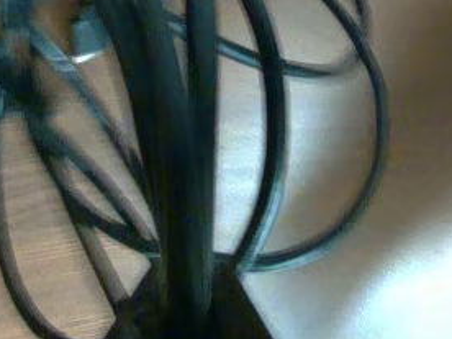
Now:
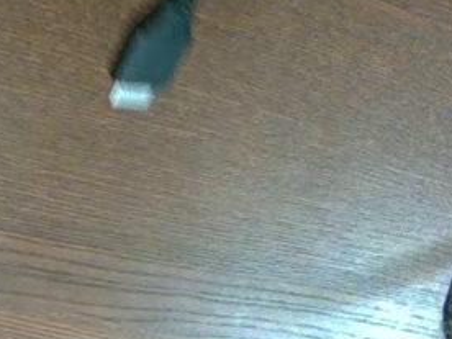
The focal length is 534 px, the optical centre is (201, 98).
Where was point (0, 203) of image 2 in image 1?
out of view
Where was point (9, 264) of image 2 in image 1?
out of view
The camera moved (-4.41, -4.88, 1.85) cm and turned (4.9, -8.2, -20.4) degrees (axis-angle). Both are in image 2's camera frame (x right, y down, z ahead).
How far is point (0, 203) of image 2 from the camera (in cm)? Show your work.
Same point in image 1: out of view, so can't triangulate
Estimated depth ≈ 22.5 cm
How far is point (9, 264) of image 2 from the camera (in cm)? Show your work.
Same point in image 1: out of view, so can't triangulate
Estimated depth ≈ 23.3 cm
